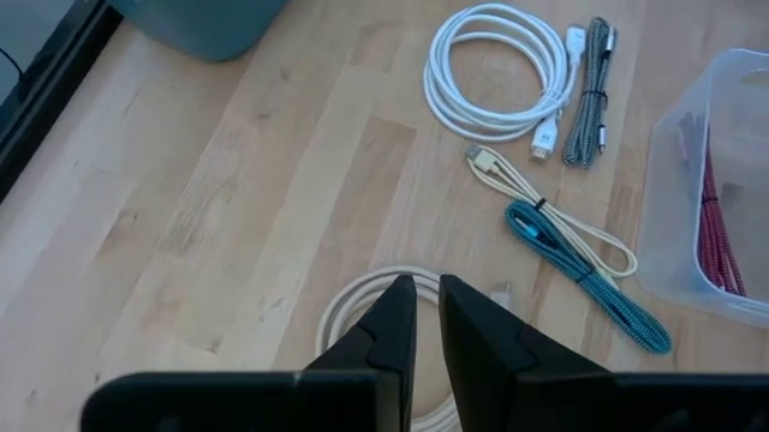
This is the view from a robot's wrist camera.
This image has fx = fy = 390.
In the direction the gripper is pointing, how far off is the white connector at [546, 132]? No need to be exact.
It's 11 inches.

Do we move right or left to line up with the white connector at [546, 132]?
The white connector at [546, 132]? right.

